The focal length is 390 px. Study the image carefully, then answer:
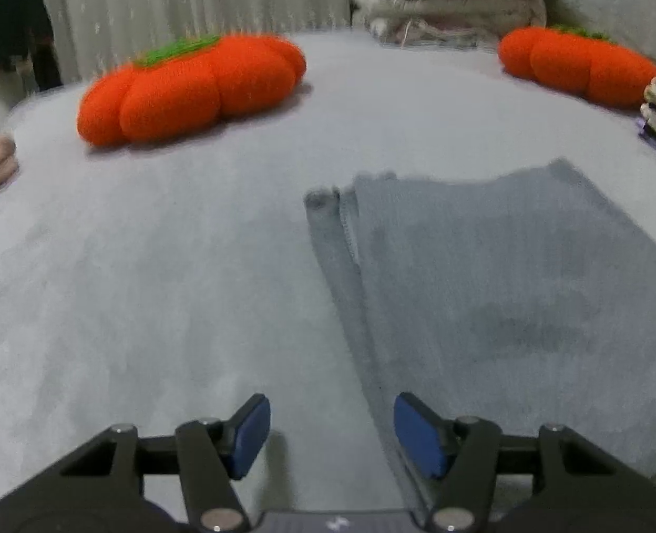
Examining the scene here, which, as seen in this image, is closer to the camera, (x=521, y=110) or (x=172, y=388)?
(x=172, y=388)

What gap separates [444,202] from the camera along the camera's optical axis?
0.289 meters

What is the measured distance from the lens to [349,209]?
293 mm

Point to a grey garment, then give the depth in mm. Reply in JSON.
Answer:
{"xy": [513, 291], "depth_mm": 218}

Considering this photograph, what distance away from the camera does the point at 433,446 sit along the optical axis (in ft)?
0.309

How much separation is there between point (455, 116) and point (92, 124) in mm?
507

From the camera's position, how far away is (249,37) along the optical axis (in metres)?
0.572

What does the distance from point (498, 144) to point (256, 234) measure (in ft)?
0.995

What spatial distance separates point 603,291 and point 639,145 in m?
0.440

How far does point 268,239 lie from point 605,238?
0.259 m

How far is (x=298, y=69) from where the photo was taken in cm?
58.4

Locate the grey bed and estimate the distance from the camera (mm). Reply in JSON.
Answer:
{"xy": [119, 291], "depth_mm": 259}

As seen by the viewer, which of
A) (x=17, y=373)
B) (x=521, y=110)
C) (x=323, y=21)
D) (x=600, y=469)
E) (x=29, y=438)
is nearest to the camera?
(x=600, y=469)

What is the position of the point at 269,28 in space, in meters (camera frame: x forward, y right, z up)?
(2.093, -0.362, 1.489)

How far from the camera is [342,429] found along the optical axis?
0.171 meters

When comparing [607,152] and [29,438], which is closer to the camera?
[29,438]

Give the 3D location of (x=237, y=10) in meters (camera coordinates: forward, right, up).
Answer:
(1.968, -0.549, 1.571)

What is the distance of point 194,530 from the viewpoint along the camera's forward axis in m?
0.053

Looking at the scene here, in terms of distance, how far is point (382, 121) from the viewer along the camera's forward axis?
1.562 ft
